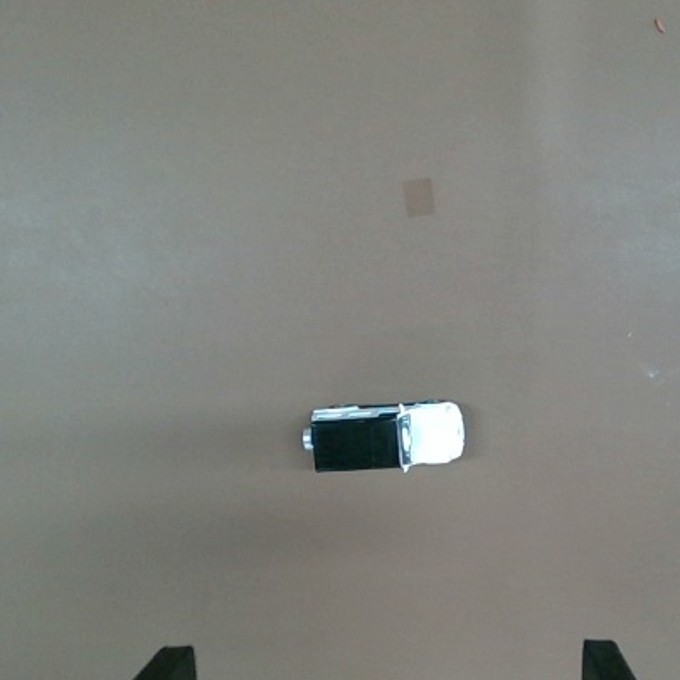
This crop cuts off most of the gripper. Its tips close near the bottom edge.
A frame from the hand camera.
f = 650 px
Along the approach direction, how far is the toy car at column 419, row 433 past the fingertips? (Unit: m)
0.396 m
